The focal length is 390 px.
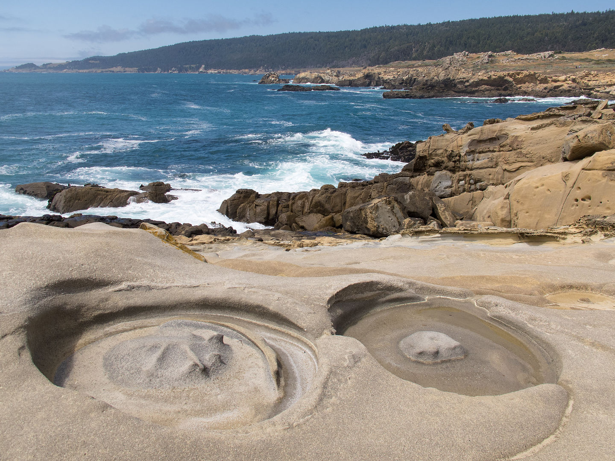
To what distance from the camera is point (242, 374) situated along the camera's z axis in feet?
10.1

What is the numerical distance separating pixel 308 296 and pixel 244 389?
50.2 inches

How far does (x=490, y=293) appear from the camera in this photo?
457 cm

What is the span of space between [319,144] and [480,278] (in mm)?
20830

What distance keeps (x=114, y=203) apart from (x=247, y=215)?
5358 mm

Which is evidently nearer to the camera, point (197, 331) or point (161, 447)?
point (161, 447)

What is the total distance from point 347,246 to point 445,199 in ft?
18.3

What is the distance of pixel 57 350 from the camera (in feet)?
10.7

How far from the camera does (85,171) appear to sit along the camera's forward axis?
63.2 feet

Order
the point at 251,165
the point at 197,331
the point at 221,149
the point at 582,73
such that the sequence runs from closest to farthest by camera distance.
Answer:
the point at 197,331 < the point at 251,165 < the point at 221,149 < the point at 582,73

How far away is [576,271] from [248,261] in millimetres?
4676

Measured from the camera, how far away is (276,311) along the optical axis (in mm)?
3795

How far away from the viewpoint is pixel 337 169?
19.1m

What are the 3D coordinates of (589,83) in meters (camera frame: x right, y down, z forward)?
(37.82, -19.73, 52.31)

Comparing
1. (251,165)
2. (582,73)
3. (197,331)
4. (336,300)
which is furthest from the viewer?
(582,73)

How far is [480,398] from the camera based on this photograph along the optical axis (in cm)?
276

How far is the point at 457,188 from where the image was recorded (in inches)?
473

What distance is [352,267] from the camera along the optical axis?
18.5 ft

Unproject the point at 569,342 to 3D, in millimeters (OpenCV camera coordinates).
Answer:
(2306, 985, 3428)

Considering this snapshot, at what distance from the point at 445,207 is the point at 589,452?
355 inches

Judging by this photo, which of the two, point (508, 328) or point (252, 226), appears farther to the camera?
point (252, 226)

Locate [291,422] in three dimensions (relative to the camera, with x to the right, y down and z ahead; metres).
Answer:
(-0.10, 1.19, 2.43)

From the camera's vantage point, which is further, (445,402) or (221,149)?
(221,149)
